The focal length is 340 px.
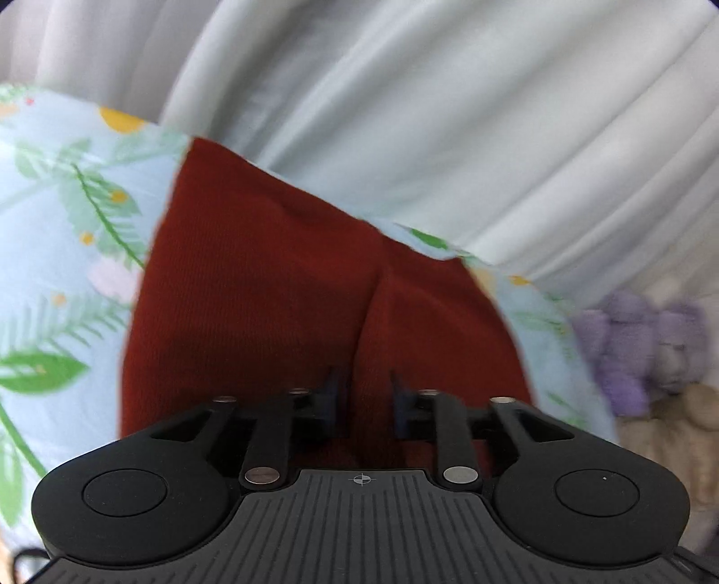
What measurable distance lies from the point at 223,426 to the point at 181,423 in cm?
1.4

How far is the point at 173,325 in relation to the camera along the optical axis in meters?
0.129

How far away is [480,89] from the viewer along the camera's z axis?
0.304m

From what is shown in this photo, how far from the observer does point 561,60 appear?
0.265 metres

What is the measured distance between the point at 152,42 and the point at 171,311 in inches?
10.91

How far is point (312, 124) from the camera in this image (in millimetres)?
323

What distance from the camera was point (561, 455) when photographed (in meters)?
0.061

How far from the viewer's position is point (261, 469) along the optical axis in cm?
6.2

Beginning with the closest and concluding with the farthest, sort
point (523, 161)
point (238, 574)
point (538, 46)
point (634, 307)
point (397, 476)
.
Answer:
point (238, 574) < point (397, 476) < point (538, 46) < point (523, 161) < point (634, 307)

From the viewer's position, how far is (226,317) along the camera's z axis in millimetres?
147

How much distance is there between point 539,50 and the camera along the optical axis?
0.258 metres

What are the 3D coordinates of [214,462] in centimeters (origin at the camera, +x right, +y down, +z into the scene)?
(-3.4, 3.8, 6.6)

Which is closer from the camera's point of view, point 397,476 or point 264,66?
point 397,476

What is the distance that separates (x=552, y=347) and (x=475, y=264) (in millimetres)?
162

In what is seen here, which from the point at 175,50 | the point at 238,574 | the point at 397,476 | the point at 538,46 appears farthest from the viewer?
the point at 538,46

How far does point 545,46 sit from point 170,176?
0.393m

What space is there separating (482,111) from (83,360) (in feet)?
1.377

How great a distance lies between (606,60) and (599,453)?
17.85 inches

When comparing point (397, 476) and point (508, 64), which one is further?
point (508, 64)

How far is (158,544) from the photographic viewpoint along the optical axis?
37 mm

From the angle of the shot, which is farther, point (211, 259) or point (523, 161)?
point (523, 161)

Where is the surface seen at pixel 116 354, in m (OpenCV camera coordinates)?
(-0.124, 0.029, 0.136)

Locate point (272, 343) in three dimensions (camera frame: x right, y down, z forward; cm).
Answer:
(-4.3, 2.2, 15.6)
